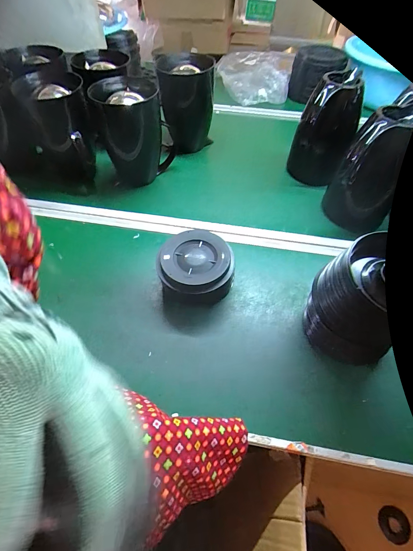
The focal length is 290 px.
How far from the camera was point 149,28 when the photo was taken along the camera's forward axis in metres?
1.329

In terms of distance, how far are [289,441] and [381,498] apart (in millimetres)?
475

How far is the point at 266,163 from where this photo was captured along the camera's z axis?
741 mm

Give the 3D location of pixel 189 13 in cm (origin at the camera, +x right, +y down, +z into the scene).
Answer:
(-8.5, -127.3, 141.3)

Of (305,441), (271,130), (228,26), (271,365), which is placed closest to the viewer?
(305,441)

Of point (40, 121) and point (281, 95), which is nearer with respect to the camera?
point (40, 121)

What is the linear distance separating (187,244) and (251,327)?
0.555 ft

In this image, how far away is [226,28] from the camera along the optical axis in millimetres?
1597

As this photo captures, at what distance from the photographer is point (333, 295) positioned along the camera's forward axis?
0.384 m

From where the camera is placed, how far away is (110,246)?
56.1cm

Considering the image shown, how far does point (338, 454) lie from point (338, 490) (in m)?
0.409

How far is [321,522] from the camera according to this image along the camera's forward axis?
60.3 centimetres

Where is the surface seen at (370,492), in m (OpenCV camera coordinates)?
(0.359, 0.473, 0.634)

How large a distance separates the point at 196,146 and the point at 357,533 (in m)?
0.975

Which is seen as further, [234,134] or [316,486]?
[234,134]

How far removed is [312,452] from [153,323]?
274 millimetres

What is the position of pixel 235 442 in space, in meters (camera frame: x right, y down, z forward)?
(0.031, 0.182, 0.317)

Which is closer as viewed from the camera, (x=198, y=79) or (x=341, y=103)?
(x=341, y=103)

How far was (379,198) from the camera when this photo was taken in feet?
1.869

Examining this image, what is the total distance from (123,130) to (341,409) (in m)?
0.602

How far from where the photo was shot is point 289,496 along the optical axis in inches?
14.17

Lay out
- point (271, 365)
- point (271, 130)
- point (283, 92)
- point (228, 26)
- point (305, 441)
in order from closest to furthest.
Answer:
1. point (305, 441)
2. point (271, 365)
3. point (271, 130)
4. point (283, 92)
5. point (228, 26)

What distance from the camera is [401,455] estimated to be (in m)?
0.353
